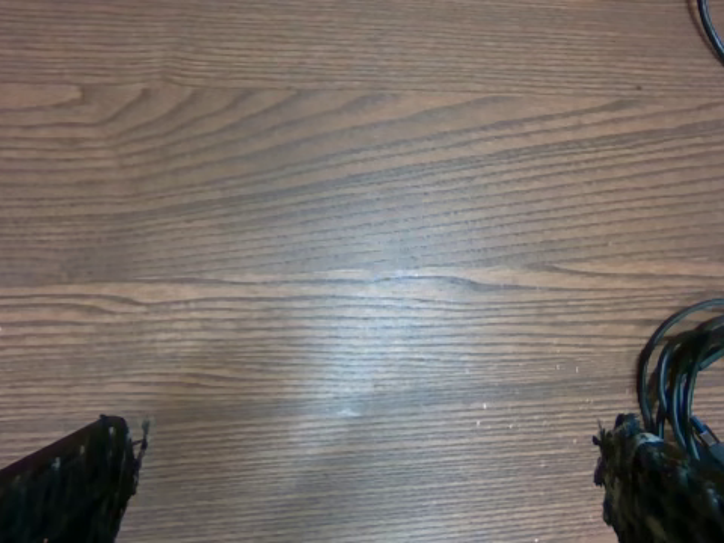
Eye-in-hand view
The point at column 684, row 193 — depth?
That's 33.6 centimetres.
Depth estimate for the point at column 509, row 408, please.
Roughly 29.1 centimetres.
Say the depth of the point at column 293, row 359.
28.1 centimetres or so.
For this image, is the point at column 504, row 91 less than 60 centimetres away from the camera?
yes
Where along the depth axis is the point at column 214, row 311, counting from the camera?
Close to 28.1 centimetres.
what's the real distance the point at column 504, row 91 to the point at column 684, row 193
~14.6 centimetres
